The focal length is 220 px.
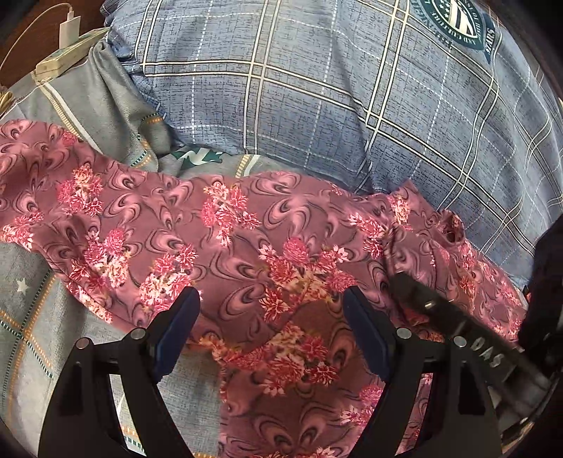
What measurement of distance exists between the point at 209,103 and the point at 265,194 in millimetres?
151

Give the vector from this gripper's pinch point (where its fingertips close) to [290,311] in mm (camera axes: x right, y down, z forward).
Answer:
(13, 23, 19)

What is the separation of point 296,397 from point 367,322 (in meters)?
0.082

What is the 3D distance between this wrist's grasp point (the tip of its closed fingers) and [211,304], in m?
0.046

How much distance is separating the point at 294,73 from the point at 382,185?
0.179 meters

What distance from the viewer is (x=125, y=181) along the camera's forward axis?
18.6 cm

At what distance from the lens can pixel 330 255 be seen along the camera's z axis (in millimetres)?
182

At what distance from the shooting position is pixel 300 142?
0.249 metres

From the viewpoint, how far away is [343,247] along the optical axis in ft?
0.611

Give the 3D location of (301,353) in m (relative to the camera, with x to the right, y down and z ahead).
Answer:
(0.020, 0.085, 0.134)

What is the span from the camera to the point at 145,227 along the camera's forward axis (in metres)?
0.168

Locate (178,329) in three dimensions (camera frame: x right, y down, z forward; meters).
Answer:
(-0.041, 0.042, 0.081)

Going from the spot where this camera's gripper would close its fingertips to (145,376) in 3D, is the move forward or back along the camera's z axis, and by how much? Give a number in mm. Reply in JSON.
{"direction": "back", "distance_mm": 82}

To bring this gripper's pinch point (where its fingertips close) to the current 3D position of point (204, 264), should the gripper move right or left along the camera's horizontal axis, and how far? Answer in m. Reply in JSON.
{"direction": "left", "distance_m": 0.051}

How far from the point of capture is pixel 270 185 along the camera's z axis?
20.9 centimetres

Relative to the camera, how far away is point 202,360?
0.116 meters

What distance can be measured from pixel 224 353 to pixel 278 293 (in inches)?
2.32

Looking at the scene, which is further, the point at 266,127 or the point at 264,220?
the point at 266,127

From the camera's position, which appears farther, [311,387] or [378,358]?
[311,387]

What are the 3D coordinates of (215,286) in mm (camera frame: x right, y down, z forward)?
(-41, 39, 149)

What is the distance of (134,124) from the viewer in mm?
213

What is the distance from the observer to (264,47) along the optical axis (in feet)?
0.607

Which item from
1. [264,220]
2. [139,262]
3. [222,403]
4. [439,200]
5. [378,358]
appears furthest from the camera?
[439,200]

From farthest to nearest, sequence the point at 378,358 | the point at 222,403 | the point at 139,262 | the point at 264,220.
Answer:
1. the point at 264,220
2. the point at 139,262
3. the point at 222,403
4. the point at 378,358

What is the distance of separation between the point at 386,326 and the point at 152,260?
0.163 meters

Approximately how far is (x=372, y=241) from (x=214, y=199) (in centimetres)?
15.4
